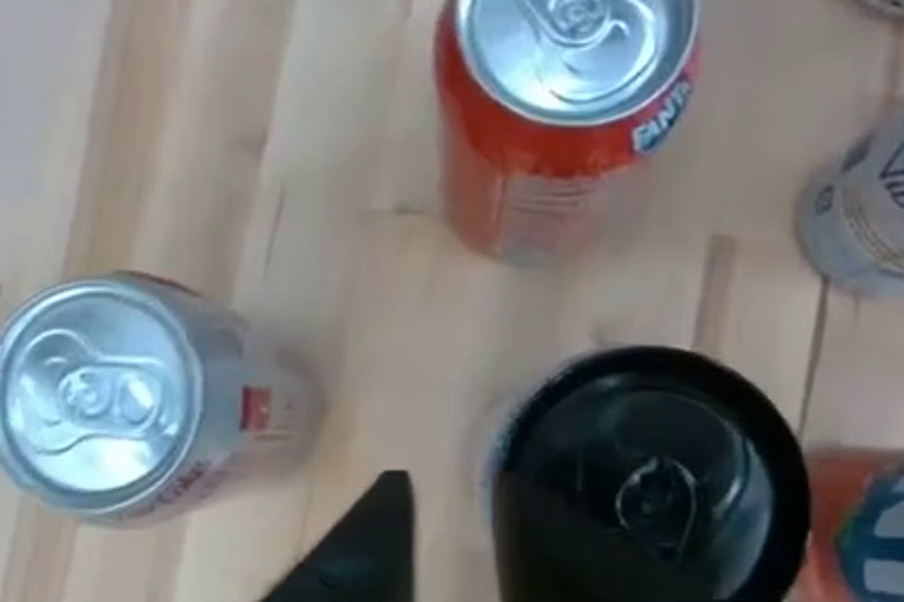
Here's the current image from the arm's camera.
1. Which way to the silver can located at (148, 405) from the tool tip, left or right? Return JSON.
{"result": "left"}
2. Give me the side offset to the black-topped can located at (648, 437), measured from the fingertips. (Unit: m) Round it. Return JSON. Positive means right.
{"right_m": 0.03}
3. Measured only along the gripper's pointing direction, how far away from the fingertips is the black-topped can located at (648, 437), in m? Round it. Return JSON.
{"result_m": 0.02}
